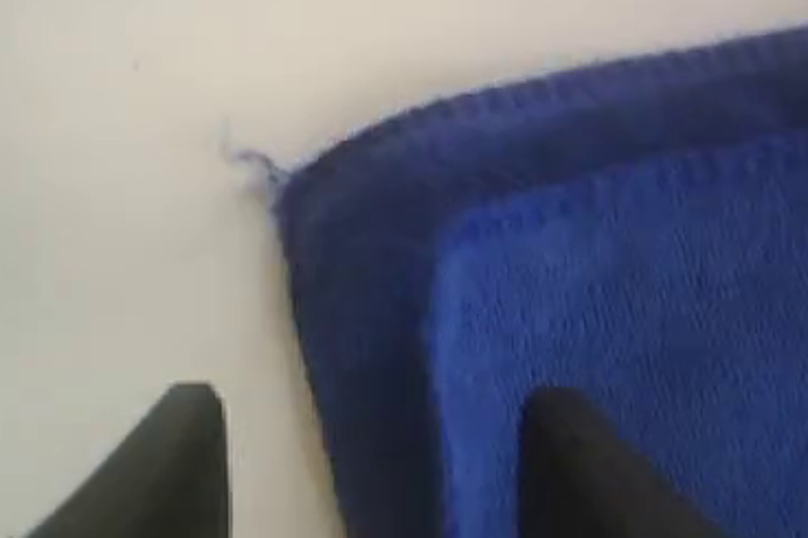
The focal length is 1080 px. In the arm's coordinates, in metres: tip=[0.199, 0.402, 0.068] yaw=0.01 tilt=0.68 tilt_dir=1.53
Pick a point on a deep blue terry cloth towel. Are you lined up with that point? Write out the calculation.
Deep blue terry cloth towel: at (789, 244)
Going straight down, the gripper lands at: (339, 495)
Gap right in the picture ~ 0.079 m
Gap up in the picture ~ 0.045 m
Picture right, in the arm's axes = (cos(yaw), sin(yaw)) = (cos(0.01), sin(0.01)) = (1.000, 0.010)
Picture up, in the arm's axes = (-sin(yaw), cos(yaw)) = (-0.010, 1.000)
Move = gap right * picture right + gap up * picture up = 0.079 * (1.000, 0.010) + 0.045 * (-0.010, 1.000) = (0.079, 0.046) m
New position = tip + move = (0.199, 0.402) + (0.079, 0.046) = (0.278, 0.448) m
Length of the move = sqrt(0.079**2 + 0.046**2) = 0.091 m
Lined up (within 0.02 m)? 0.091 >= 0.02, so no
